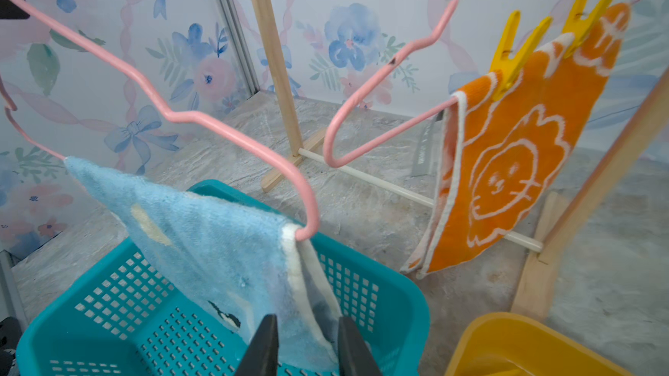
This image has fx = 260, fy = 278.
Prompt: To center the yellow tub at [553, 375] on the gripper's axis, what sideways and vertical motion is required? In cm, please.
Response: 22.4 cm right / 17.2 cm down

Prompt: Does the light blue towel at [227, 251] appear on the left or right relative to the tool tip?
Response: left

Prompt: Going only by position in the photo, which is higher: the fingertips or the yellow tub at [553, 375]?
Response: the fingertips

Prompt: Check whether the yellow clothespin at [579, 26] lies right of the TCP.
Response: yep

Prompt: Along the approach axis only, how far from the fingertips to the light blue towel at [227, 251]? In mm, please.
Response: around 48 mm

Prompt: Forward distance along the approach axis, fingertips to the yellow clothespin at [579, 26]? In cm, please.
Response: around 19.9 cm

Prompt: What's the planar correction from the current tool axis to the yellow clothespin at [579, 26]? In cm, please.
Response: 23.2 cm right / 10.1 cm up

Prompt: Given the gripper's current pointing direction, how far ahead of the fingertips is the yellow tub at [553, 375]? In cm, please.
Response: around 8.0 cm

